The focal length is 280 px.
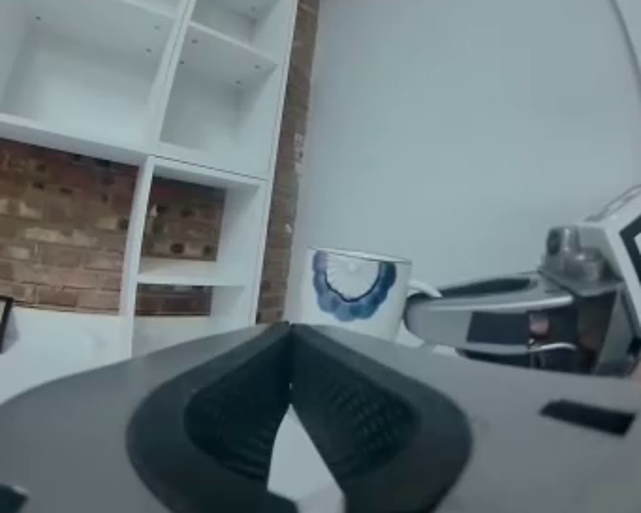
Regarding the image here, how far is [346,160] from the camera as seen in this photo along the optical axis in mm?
946

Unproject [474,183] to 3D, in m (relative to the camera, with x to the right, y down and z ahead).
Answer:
(0.390, -0.167, 0.659)

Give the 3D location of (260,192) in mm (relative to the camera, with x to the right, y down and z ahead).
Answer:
(-147, -154, 671)

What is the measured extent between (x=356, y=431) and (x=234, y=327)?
2.337 ft

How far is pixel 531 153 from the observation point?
1.825ft

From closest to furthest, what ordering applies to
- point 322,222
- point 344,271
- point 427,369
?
1. point 427,369
2. point 344,271
3. point 322,222

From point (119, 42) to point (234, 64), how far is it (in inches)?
13.13

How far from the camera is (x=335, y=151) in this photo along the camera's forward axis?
98.4cm

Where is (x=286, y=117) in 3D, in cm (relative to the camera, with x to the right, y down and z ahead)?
(-13.0, -55.0, 102.7)

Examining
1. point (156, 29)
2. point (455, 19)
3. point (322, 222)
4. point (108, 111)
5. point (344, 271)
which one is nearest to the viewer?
point (344, 271)

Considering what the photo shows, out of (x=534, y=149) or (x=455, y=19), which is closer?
(x=534, y=149)

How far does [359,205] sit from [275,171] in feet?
1.19

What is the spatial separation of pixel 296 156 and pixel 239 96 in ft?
1.16

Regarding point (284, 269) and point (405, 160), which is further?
point (284, 269)

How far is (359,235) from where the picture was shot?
0.91 meters

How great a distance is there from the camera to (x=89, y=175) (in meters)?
0.63

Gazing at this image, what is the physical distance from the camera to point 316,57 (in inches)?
41.41

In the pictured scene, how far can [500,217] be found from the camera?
0.62 metres

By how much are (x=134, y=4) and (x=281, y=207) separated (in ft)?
2.70

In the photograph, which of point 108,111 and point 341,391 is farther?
point 108,111

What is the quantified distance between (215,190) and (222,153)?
14.1cm

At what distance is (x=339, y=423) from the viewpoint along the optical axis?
0.09 metres

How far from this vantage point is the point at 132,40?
1.633 feet
